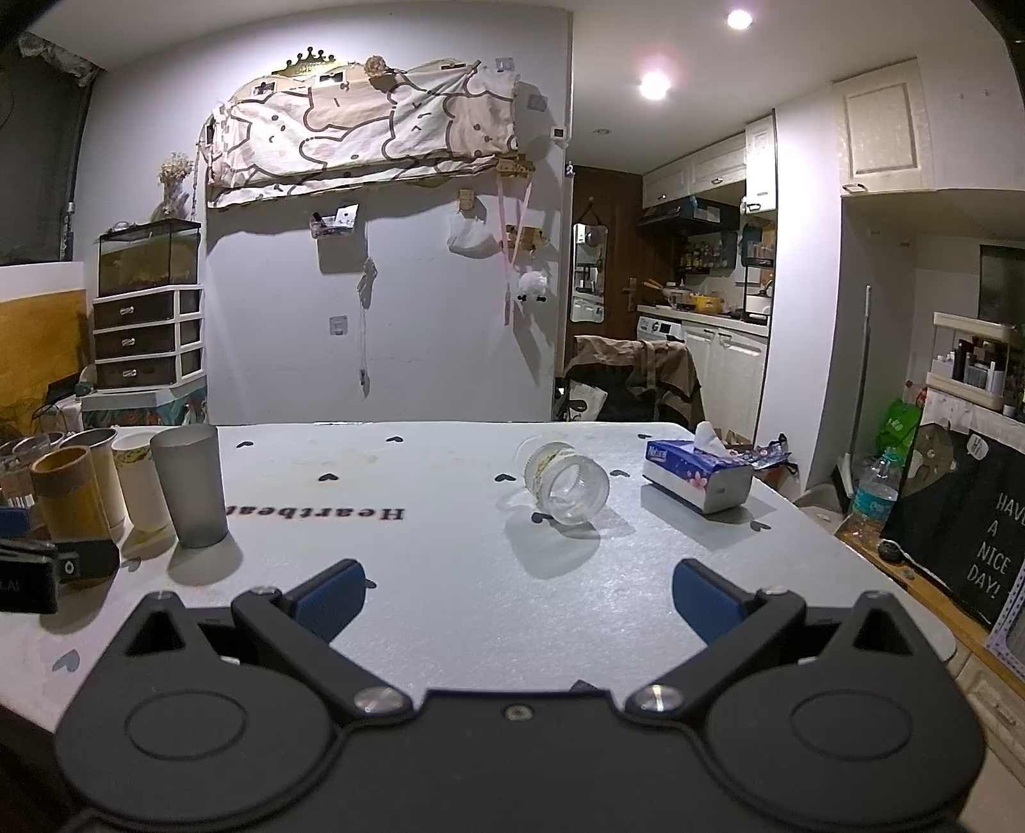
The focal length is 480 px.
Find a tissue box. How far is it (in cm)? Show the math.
Position in the image: (713, 484)
Edge pixels: (685, 500), (705, 452)
Size in pixels = √((705 - 685)² + (500 - 452)²) = 52 px
Physical size ≈ 6.0 cm
Distance from the camera = focal length × physical size / size in pixels = 480 × 6.0 / 52 = 55.4 cm
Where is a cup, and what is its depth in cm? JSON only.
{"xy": [186, 455], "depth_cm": 36.6}
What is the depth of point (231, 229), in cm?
115.6
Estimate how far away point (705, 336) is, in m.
2.489
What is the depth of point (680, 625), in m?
0.344
